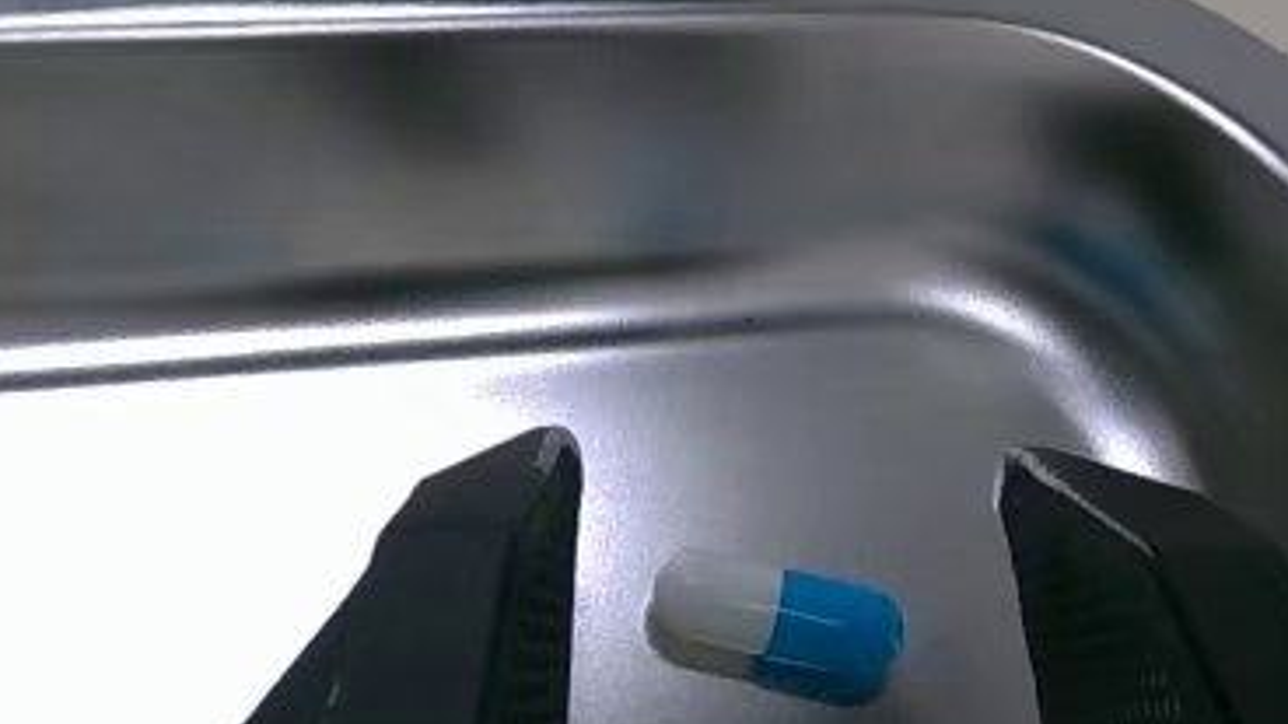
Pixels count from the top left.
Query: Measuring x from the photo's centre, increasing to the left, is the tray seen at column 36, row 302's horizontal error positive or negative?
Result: positive
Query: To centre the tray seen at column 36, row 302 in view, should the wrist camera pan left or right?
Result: left
